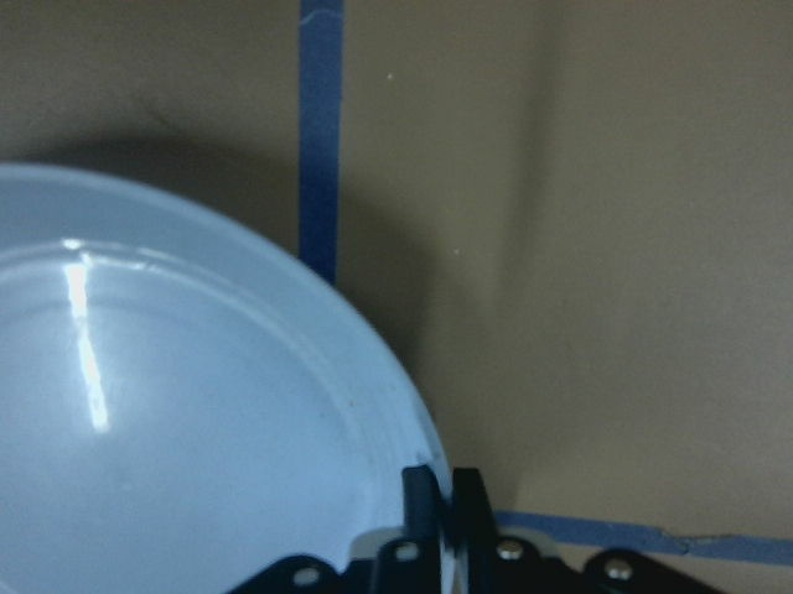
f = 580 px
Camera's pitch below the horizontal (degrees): 70
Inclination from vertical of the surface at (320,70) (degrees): 90
